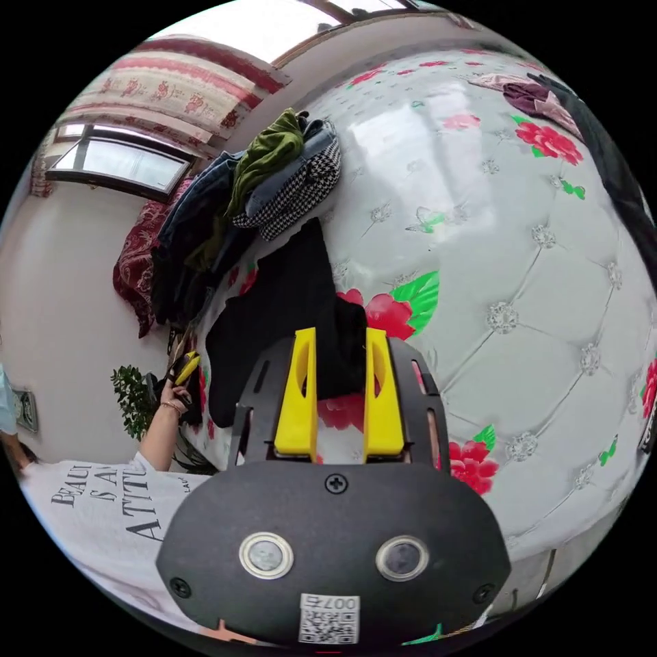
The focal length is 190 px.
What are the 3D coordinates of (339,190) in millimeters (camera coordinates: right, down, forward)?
(18, -255, 285)

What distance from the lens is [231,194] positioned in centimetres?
31.0

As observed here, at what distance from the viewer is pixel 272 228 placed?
36.1 centimetres

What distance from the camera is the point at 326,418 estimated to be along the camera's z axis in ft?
0.76

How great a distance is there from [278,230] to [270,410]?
397 mm

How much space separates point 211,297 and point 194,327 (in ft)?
0.79

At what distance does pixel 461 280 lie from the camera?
0.16 metres

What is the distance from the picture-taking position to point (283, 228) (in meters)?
0.36

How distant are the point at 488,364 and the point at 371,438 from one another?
0.14m

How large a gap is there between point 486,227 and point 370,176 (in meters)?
0.20

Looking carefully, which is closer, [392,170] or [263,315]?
[392,170]

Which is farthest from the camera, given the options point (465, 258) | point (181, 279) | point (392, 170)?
point (181, 279)

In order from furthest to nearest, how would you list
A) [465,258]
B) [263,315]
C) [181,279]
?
1. [181,279]
2. [263,315]
3. [465,258]

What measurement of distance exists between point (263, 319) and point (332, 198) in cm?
25.8

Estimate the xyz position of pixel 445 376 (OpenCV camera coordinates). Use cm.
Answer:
(10.6, 3.8, 15.4)

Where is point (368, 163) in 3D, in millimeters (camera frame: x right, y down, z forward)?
(67, -296, 252)

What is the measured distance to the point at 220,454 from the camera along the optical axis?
44.5 cm

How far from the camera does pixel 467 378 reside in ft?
0.47

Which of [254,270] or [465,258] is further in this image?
[254,270]

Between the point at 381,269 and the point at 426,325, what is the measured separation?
8.6 cm

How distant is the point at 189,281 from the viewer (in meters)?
0.58

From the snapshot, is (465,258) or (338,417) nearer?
(465,258)

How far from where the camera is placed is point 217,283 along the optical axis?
612 mm
